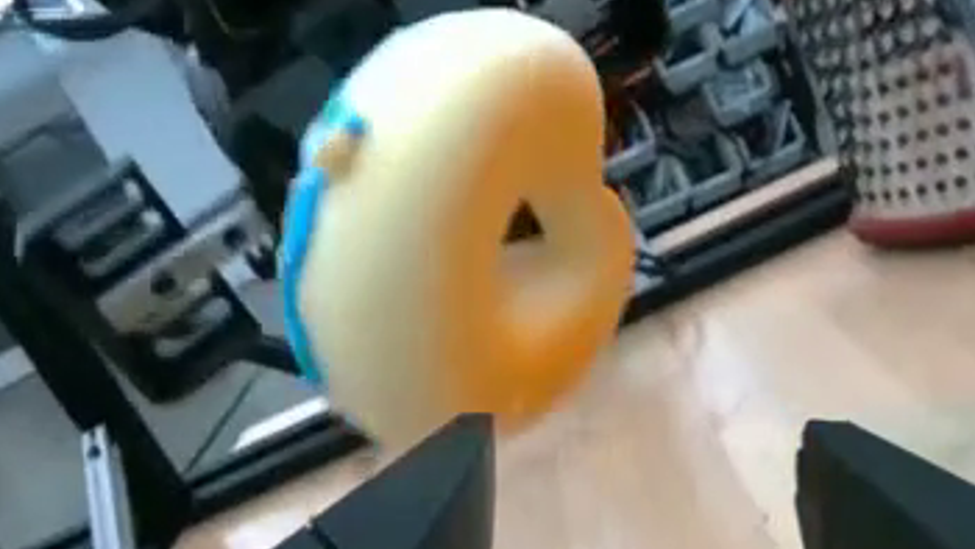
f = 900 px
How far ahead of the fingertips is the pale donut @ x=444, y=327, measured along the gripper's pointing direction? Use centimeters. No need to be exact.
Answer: Roughly 3 centimeters.
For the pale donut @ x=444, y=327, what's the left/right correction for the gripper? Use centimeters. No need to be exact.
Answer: 3 centimeters to the left.
